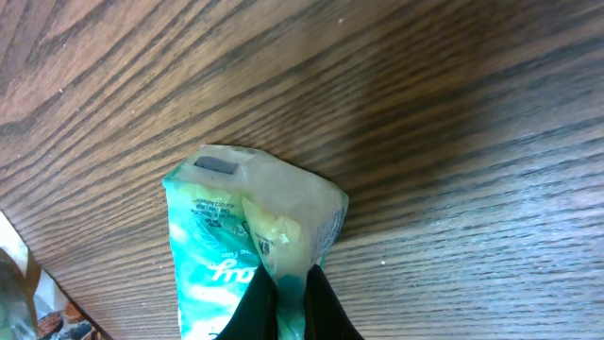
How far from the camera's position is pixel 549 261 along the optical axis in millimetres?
81

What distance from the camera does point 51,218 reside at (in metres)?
0.16

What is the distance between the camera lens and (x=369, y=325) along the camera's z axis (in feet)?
0.38

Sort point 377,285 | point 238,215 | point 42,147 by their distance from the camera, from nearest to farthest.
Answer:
1. point 238,215
2. point 377,285
3. point 42,147

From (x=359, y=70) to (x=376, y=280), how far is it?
0.07 m

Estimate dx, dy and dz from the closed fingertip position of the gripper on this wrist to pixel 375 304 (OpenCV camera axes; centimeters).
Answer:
(2.8, 1.4, 1.5)

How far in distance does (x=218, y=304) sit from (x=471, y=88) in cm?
9.8

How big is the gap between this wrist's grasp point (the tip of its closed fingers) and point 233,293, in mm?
22

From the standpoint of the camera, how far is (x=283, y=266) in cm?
7.6

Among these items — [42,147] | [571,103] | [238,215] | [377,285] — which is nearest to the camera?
[571,103]

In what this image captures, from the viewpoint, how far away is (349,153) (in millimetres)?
86

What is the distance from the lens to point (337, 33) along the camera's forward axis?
2.88 inches

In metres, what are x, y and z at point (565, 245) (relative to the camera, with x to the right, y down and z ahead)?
(0.068, 0.020, 0.077)

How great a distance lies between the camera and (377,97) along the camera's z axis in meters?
0.08

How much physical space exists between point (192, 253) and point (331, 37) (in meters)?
0.07

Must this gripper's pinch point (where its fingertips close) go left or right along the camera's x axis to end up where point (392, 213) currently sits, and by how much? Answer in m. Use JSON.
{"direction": "right", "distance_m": 0.028}

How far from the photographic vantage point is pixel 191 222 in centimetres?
9.1

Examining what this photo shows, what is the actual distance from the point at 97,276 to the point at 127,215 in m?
0.07

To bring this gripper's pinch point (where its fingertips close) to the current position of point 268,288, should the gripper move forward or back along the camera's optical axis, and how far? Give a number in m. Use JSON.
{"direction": "back", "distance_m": 0.019}

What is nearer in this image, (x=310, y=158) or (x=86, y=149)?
(x=310, y=158)

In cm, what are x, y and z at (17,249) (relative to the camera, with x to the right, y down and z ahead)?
(-17.2, 4.9, 18.5)

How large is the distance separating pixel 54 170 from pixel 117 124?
0.184 feet

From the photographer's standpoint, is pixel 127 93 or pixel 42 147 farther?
pixel 42 147

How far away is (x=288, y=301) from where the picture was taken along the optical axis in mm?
79

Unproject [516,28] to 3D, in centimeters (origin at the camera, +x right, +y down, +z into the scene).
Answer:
(4.4, -2.8, 6.1)

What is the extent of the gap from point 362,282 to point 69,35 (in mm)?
130
